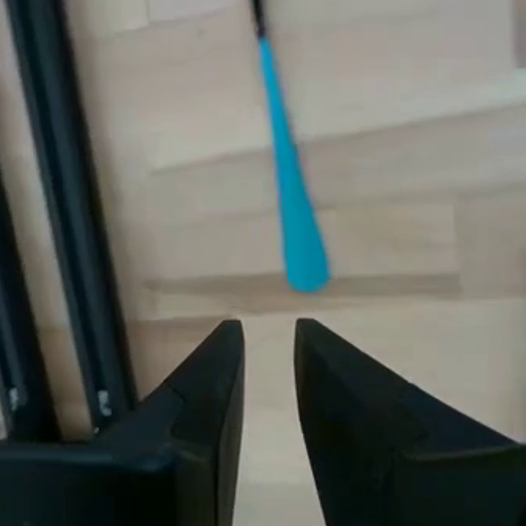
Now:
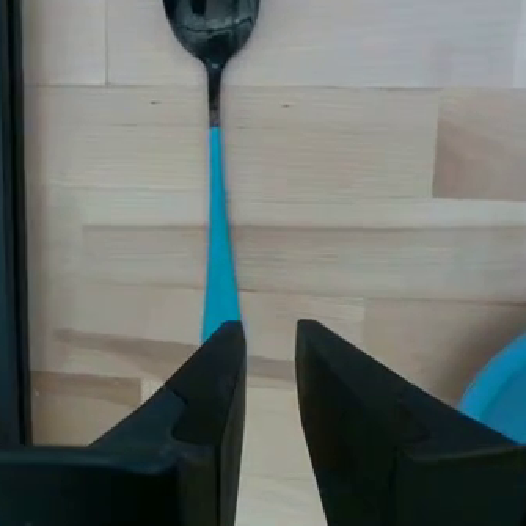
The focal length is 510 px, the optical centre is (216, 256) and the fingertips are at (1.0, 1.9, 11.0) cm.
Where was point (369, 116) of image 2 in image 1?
out of view
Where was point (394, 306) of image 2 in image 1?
[488, 198]
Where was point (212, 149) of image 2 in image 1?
[264, 68]
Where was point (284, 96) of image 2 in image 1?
out of view
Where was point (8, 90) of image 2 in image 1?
[60, 51]
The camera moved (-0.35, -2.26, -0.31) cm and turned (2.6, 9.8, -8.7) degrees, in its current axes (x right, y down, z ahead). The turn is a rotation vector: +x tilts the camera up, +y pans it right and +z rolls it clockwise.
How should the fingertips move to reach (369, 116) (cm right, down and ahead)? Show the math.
Match in image 1: out of view, so can't triangulate
Estimated depth ≈ 22.1 cm
Right of the camera = (x − centre x) × depth / focal length = (369 − 216) × 22.1 / 510 = 6.6 cm
Down from the camera = (y − centre y) × depth / focal length = (116 − 256) × 22.1 / 510 = -6.1 cm
Offset = (right, down, depth) − fingertips = (6.6, -6.1, 22.1) − (1.0, 1.9, 11.0) = (5.6, -8.0, 11.1) cm
Would the fingertips close on that exact spot? no
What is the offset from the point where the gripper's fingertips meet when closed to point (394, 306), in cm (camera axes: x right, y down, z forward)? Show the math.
Match in image 1: (488, 198)
Lens distortion: small
Corrected for the turn = (488, 198) rotated by (-2.6, -9.8, 8.7) degrees = (388, 257)
Shift in y = 257 − 306 = -49 px
Pixels from centre = 257 − 256 = 1 px
Depth = (focal length × move down − pixels from centre × move ahead) / shift = (510 × (-2.26) − 1 × (-0.31)) / (-49) = (-1152.6 − (-0.31)) / (-49) = -1152.29 / (-49) = 23.5 cm
Right of the camera = (x − centre x) × depth / focal length = (394 − 216) × 23.5 / 510 = 8.2 cm
Down from the camera = (y − centre y) × depth / focal length = (306 − 256) × 23.5 / 510 = 2.3 cm
Offset = (right, down, depth) − fingertips = (8.2, 2.3, 23.5) − (1.0, 1.9, 11.0) = (7.2, 0.4, 12.5) cm
Would the fingertips close on that exact spot? no
